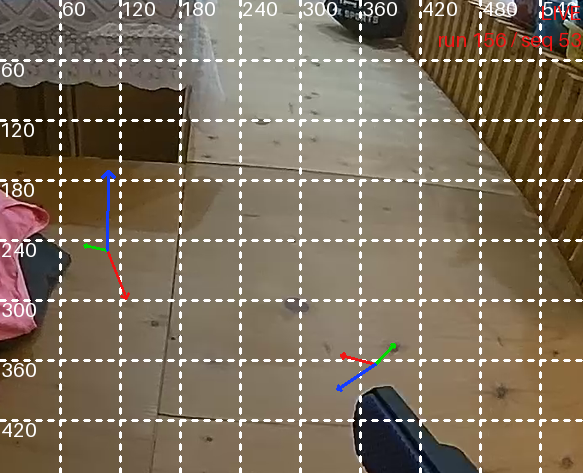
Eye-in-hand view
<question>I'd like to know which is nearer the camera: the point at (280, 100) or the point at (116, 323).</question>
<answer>The point at (116, 323).</answer>
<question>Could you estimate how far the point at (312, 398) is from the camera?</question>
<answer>The depth is 53.3 centimetres.</answer>
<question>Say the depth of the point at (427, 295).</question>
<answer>69.0 centimetres, roughly.</answer>
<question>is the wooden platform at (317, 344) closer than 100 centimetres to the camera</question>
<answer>Yes</answer>
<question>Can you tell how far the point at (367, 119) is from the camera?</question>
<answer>107.5 centimetres, roughly.</answer>
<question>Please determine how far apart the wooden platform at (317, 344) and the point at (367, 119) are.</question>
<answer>Looks like 62.2 centimetres.</answer>
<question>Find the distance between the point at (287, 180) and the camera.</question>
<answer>That's 83.6 centimetres.</answer>
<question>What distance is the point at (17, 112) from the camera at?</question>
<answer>It's 101.0 centimetres away.</answer>
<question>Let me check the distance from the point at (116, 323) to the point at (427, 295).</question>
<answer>40.9 centimetres</answer>
